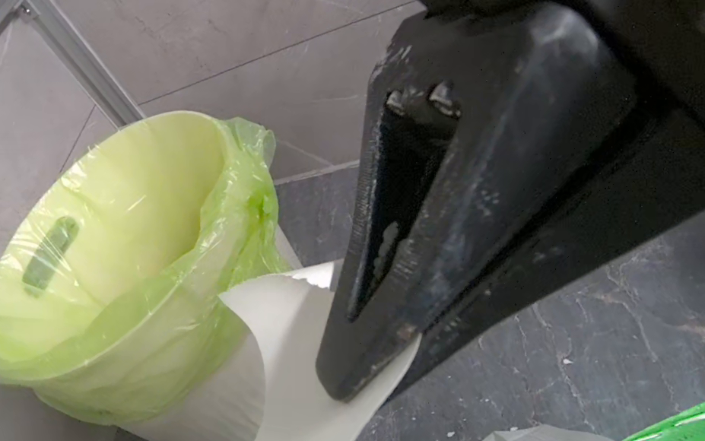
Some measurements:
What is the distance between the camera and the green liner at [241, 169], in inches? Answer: 15.2
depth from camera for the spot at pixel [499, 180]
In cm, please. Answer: 9.2
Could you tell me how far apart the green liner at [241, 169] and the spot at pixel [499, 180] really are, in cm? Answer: 31.5
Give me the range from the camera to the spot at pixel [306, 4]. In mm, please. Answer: 662
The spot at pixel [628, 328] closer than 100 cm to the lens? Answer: yes
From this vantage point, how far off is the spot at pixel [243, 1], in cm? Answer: 65.9
